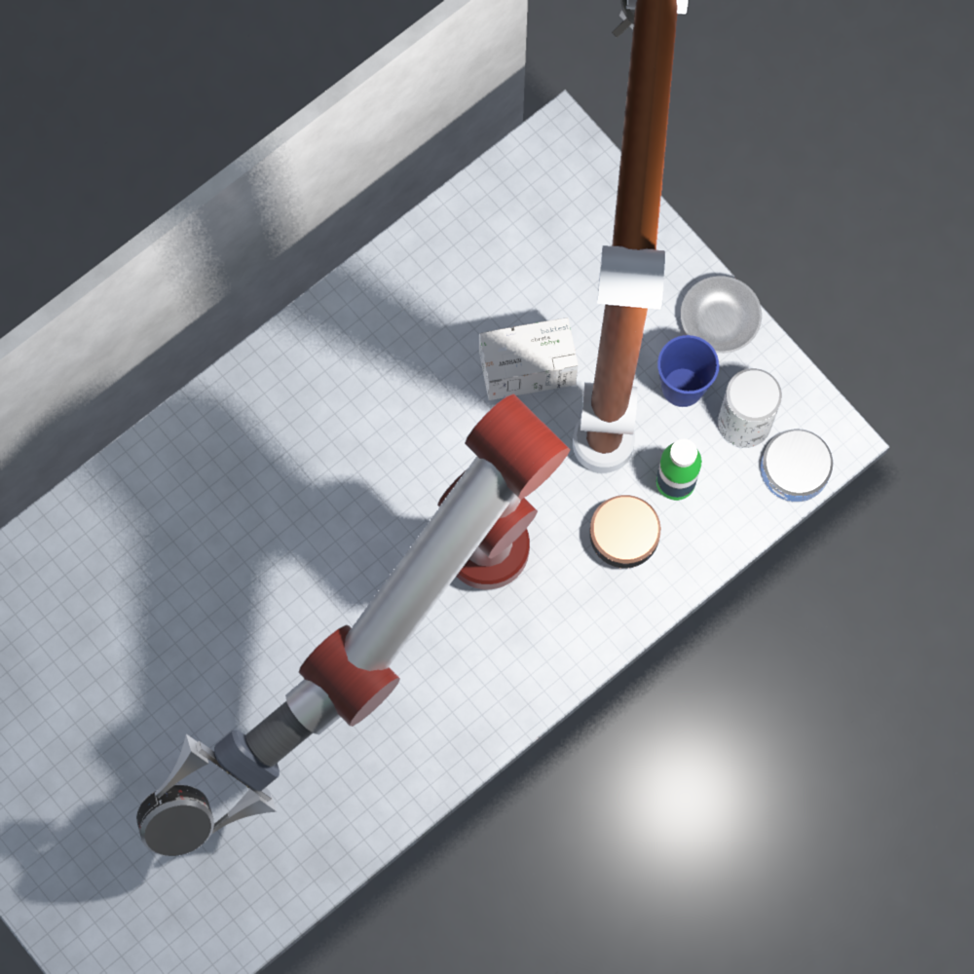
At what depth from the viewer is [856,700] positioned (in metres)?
3.818

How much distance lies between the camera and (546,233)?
3327mm

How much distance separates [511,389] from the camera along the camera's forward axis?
3241 millimetres

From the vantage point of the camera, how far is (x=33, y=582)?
10.529 feet

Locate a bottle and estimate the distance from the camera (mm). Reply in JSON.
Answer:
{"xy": [679, 469], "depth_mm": 3134}

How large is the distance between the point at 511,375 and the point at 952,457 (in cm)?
97.4

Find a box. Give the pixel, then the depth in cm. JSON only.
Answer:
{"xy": [528, 358], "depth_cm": 320.2}

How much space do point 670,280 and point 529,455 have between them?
54.1 cm

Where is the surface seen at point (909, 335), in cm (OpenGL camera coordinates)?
(62.8, 22.5, -396.2)

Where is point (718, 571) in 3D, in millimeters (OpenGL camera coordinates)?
(279, -102, -3215)

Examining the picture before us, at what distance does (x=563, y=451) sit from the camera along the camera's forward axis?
113.19 inches

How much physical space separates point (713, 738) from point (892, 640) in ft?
0.979

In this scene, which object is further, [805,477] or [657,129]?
[805,477]

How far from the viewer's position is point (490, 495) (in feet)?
9.467

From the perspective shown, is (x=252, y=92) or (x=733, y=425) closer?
(x=733, y=425)

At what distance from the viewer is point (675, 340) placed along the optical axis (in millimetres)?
3193

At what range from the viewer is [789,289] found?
156.69 inches

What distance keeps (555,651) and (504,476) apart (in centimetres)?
38.2

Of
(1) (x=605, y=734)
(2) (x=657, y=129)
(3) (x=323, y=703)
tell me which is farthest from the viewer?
(1) (x=605, y=734)
